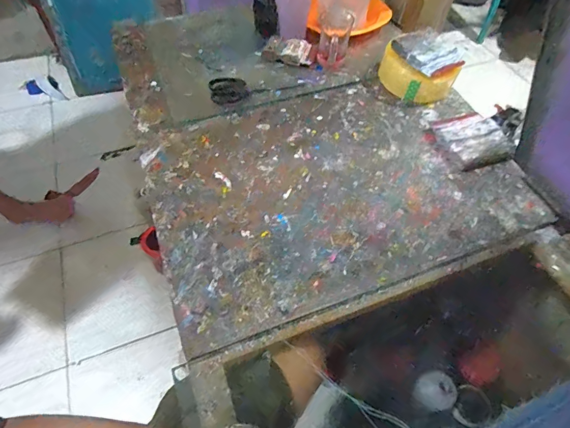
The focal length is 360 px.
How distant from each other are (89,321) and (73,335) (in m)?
0.053

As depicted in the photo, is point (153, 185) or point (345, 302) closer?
point (345, 302)

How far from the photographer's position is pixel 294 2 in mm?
765

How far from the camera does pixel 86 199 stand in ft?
4.147

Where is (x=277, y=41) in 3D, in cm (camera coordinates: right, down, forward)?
(-1.7, -36.9, 78.0)

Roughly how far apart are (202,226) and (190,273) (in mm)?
78

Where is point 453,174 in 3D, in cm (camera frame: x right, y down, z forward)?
(28.9, -6.8, 62.5)

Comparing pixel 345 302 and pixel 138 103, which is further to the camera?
pixel 138 103

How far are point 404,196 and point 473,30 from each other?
1877 mm

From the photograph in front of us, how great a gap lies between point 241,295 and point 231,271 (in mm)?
39

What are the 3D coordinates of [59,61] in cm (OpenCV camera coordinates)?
(-103.2, -69.6, 167.1)

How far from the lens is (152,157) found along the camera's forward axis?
624 millimetres

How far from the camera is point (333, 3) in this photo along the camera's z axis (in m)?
0.816

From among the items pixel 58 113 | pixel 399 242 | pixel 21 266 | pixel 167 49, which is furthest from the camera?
pixel 58 113

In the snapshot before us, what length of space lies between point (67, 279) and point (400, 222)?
1.067 meters

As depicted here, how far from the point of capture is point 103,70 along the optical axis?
1679 mm

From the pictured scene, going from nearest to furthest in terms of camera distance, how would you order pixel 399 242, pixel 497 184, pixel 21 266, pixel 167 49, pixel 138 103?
1. pixel 399 242
2. pixel 497 184
3. pixel 138 103
4. pixel 167 49
5. pixel 21 266

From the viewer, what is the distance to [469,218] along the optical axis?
58.1cm

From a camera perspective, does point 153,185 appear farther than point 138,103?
No

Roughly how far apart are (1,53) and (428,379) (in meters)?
2.133

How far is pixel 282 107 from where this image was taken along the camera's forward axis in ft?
2.346

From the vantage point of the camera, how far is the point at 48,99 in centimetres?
155.1

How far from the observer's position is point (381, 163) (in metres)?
0.641
